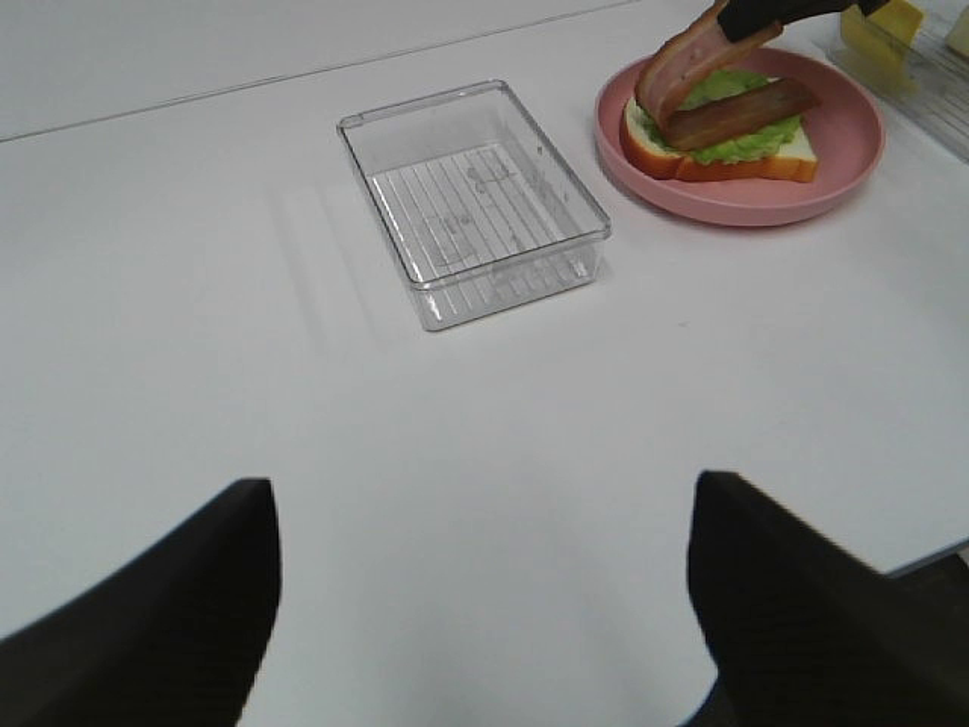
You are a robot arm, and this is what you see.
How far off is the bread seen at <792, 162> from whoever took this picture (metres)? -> 0.540 m
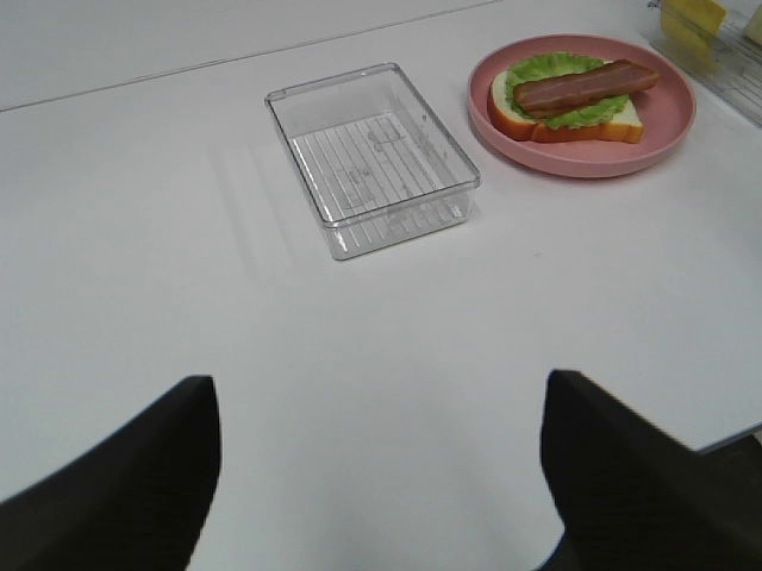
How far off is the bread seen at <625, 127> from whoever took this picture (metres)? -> 0.540 m
